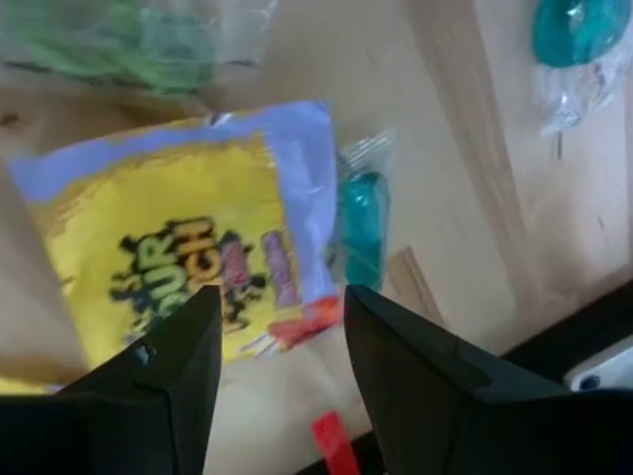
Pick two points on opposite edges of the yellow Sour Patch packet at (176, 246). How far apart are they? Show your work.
Physical size ≈ 6.1 cm
Opposite edges: (57, 272), (285, 224)
Size in the image = √((285 − 57)² + (272 − 224)²) = 233 px
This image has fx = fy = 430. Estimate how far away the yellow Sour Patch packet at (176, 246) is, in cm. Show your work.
Distance from the camera = focal length × physical size ÷ size in the image = 430 × 6.1 ÷ 233 = 11.3 cm
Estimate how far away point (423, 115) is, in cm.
13.3
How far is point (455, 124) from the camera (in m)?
0.137
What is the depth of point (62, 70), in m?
0.104
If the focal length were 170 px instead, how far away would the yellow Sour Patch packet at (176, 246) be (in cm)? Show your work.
Distance from the camera = focal length × physical size ÷ size in the image = 170 × 6.1 ÷ 233 = 4.5 cm
